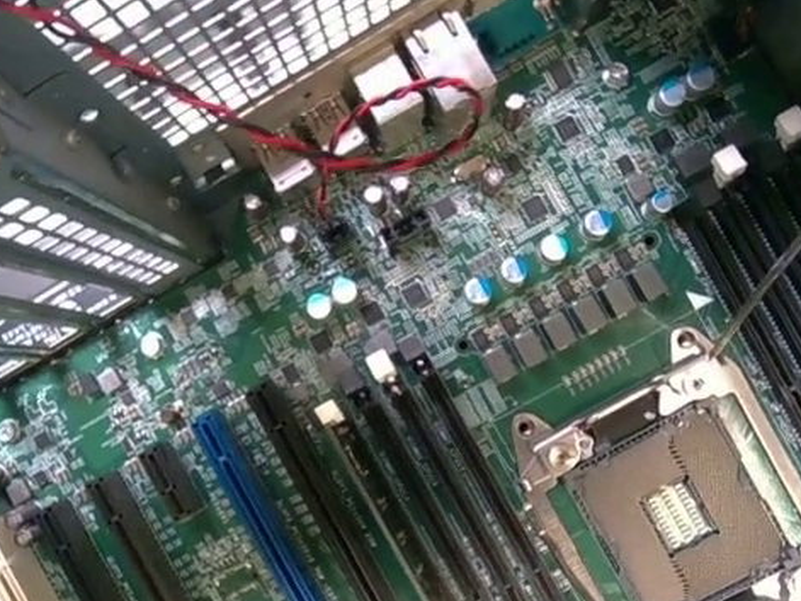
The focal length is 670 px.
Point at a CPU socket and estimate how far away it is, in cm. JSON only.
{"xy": [681, 508], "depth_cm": 21.1}
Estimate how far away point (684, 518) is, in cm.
21.1
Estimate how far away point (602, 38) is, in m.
0.21
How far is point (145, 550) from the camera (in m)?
0.22
